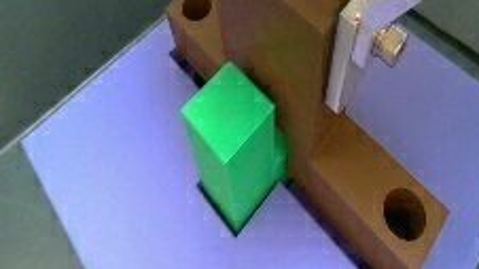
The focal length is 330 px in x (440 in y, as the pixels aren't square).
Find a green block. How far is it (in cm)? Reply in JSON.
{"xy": [229, 126], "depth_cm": 14.3}
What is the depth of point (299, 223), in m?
0.179
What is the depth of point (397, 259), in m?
0.147
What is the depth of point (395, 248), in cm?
14.8
